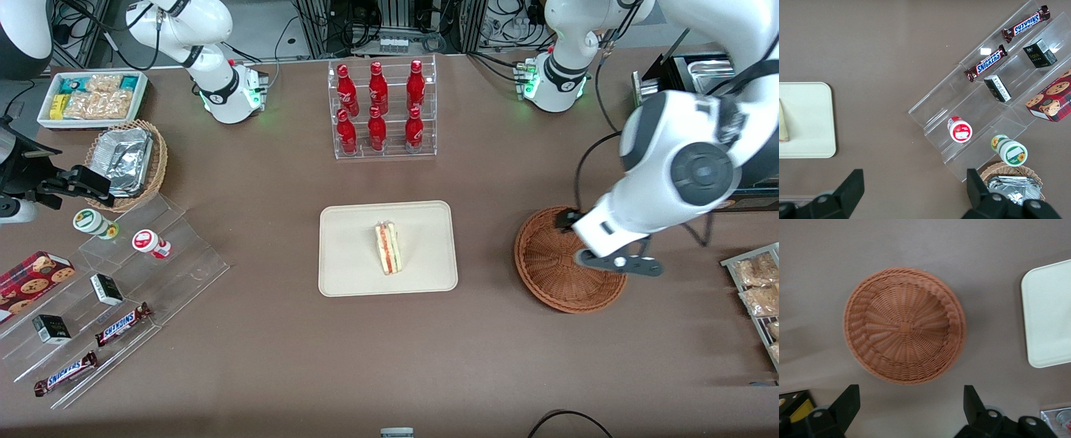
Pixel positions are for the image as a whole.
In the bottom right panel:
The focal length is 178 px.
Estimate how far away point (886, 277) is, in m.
0.384
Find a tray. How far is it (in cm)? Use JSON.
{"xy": [1047, 315], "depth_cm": 44.4}
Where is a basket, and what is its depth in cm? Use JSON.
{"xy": [904, 326], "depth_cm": 46.0}
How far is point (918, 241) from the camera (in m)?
0.406
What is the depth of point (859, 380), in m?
0.538
